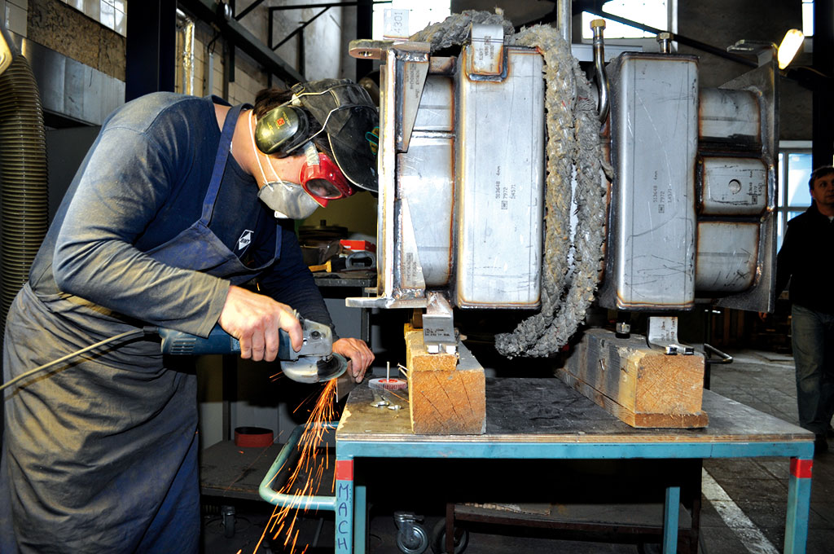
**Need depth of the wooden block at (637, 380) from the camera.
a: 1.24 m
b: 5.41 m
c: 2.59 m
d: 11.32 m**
a: 1.24 m

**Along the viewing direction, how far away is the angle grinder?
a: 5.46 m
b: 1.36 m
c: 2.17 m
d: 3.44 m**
b: 1.36 m

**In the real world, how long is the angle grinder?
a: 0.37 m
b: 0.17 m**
a: 0.37 m

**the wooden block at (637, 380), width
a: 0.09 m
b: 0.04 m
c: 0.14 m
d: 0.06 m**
c: 0.14 m

